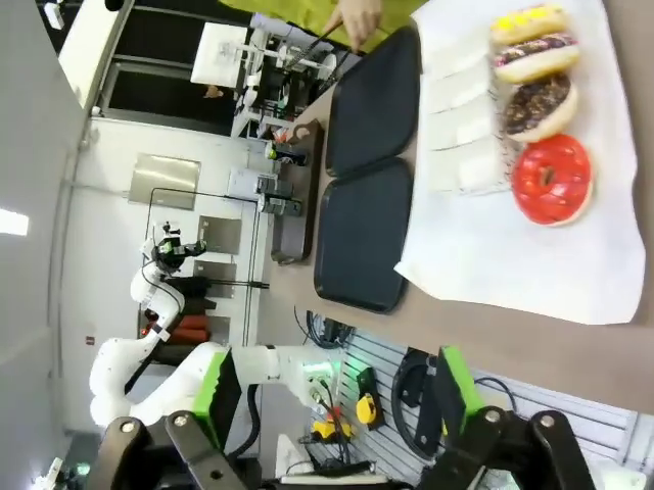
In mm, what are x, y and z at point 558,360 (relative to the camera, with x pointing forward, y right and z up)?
(311, 231, -109)

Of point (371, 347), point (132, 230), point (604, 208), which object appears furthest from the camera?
point (132, 230)

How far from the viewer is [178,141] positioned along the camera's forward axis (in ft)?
13.306

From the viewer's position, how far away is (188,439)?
0.316 ft

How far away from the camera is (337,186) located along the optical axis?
31.93 inches

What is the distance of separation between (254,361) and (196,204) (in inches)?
139.27

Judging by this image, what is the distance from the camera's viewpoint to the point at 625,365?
241 millimetres

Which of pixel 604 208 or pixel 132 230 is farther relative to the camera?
pixel 132 230

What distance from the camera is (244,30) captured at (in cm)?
309.3

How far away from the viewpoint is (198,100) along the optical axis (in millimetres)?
4196

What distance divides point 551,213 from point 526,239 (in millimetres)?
54

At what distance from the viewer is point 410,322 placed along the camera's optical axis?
53.9 centimetres

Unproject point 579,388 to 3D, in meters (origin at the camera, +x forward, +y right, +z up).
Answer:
(0.280, 0.242, -0.130)

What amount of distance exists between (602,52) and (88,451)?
16.700 feet

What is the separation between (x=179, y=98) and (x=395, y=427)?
4.539 metres

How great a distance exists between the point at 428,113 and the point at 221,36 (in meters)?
3.360

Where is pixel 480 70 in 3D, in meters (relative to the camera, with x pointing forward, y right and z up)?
(0.387, 0.186, 0.221)

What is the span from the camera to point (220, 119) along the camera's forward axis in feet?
14.133

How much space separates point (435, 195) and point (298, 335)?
298.2 cm

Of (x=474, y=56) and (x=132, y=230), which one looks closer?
(x=474, y=56)

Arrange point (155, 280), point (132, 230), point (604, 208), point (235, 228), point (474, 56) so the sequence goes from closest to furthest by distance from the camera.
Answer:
point (604, 208), point (474, 56), point (155, 280), point (132, 230), point (235, 228)

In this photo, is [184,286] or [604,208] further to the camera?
[184,286]

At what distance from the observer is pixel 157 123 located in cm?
398.6
